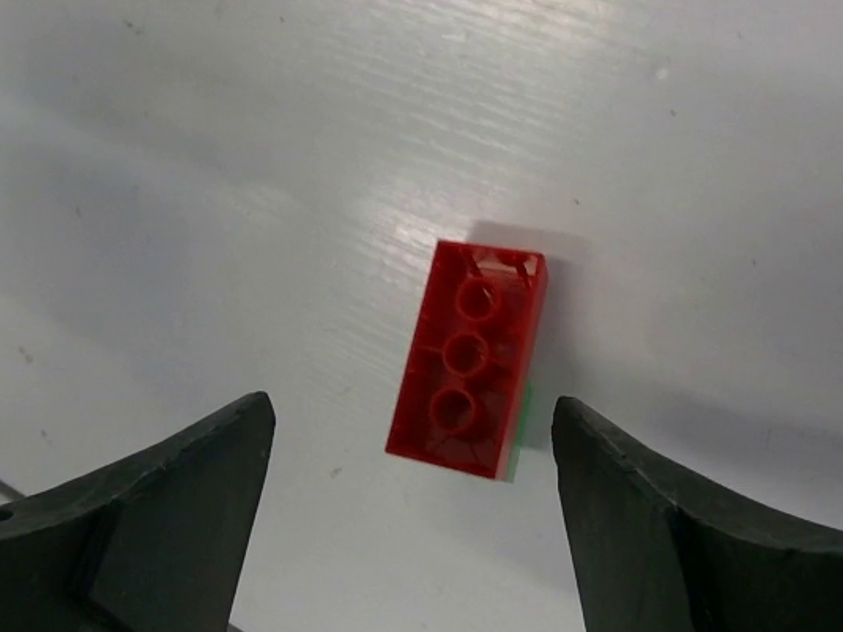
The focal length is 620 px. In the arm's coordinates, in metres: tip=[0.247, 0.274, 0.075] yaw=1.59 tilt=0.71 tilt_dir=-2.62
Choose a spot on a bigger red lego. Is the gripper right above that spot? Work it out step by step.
Bigger red lego: pixel (456, 420)
Going straight down, the gripper lands at: (450, 376)
Error right in the image ≈ 0.001 m
Error up in the image ≈ -0.014 m
Image right, in the arm's axes = (cos(yaw), sin(yaw)) = (cos(1.59), sin(1.59)) = (-0.019, 1.000)
Image up, in the arm's axes = (-sin(yaw), cos(yaw)) = (-1.000, -0.019)
Move = error right · image right + error up · image up = 0.001 · (-0.019, 1.000) + (-0.014) · (-1.000, -0.019) = (0.014, 0.001) m
Goal = tip + move = (0.247, 0.274) + (0.014, 0.001) = (0.261, 0.275) m
Distance to move = √(0.014² + 0.001²) = 0.014 m
Lined up (within 0.02 m)? 0.014 < 0.02, so yes
